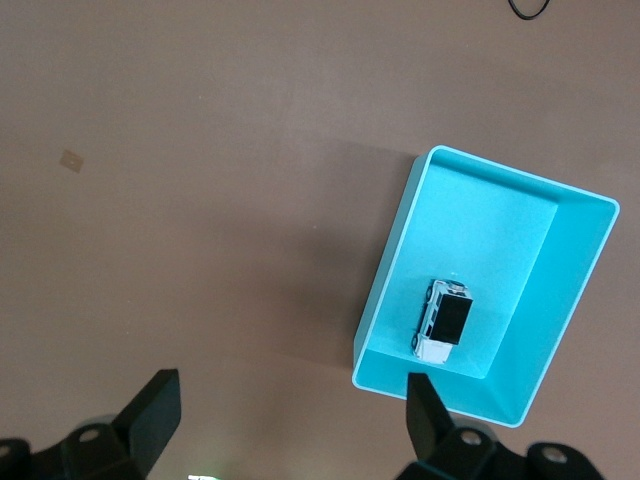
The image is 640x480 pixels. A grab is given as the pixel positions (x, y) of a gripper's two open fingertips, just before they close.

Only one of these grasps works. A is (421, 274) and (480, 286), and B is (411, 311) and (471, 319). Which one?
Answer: B

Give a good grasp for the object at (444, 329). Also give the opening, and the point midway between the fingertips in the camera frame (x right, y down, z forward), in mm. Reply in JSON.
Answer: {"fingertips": [[411, 318], [468, 323]], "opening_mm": 85, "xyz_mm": [172, 116, 566]}

